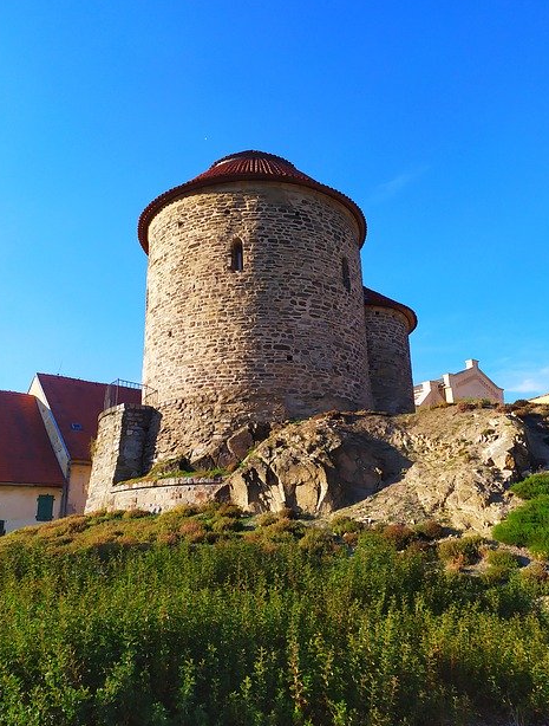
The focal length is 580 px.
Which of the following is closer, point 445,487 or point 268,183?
point 445,487

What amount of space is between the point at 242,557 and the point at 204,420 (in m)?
7.81

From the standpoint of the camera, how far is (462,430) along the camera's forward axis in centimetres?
1476

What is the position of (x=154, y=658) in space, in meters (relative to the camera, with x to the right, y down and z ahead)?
(-1.03, 2.52, 4.94)

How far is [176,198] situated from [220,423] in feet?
25.9

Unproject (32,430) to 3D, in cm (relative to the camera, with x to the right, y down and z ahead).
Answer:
(-1107, 310, 2644)

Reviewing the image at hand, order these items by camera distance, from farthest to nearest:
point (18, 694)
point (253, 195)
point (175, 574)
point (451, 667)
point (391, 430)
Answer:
1. point (253, 195)
2. point (391, 430)
3. point (175, 574)
4. point (451, 667)
5. point (18, 694)

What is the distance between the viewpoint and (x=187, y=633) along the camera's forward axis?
17.2 feet

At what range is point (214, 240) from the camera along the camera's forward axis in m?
18.3

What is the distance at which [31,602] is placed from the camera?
21.3 feet

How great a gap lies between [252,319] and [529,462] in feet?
28.2

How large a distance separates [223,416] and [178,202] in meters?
7.53

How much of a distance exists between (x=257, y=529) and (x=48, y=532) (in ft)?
19.9

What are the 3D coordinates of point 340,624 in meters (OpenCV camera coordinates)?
(0.71, 2.80, 6.18)

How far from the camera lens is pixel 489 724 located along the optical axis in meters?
5.48

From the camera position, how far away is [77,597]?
6.82m

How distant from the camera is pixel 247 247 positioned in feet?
59.6

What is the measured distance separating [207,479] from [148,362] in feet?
18.0

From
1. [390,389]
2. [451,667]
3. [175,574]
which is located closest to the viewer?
[451,667]

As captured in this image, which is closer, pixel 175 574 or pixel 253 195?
pixel 175 574

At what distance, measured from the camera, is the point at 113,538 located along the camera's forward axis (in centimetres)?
1250

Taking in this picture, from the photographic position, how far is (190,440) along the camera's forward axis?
16.8 m
